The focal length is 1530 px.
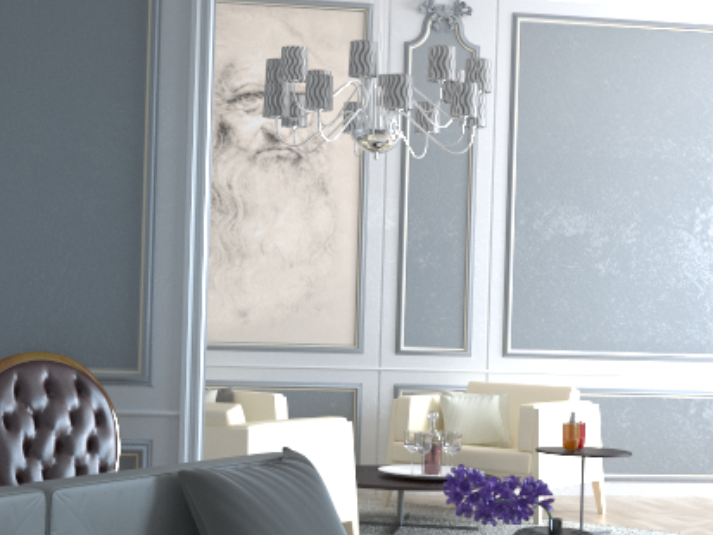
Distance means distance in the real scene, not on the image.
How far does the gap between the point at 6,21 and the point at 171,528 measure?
2.01 meters

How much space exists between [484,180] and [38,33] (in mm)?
4333

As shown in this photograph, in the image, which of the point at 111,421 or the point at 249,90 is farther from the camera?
the point at 249,90

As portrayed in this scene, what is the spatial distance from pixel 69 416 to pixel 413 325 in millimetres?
4316

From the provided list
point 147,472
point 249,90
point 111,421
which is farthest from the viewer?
point 249,90

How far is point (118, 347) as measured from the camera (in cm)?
420

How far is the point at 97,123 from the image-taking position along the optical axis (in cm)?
421

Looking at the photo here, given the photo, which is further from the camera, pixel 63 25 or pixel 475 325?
pixel 475 325

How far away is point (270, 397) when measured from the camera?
7.30 meters

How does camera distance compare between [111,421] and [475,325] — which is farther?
[475,325]

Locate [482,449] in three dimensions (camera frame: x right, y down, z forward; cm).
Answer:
(59, 85, 717)

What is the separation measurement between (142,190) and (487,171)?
4208 millimetres

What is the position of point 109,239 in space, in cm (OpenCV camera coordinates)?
(-68, -8, 421)

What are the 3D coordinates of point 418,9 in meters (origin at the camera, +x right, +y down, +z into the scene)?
(0.33, -1.36, 8.17)

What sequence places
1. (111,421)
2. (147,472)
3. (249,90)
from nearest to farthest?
(147,472)
(111,421)
(249,90)

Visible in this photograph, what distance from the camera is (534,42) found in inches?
327

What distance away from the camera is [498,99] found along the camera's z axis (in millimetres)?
8253

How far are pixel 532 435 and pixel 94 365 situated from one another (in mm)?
3281

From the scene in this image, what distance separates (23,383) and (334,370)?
4241 millimetres

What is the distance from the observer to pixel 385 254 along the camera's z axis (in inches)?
319

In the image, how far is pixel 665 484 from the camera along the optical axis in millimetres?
8399

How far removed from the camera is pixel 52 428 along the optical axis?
388cm

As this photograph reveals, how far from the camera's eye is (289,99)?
6.61 meters
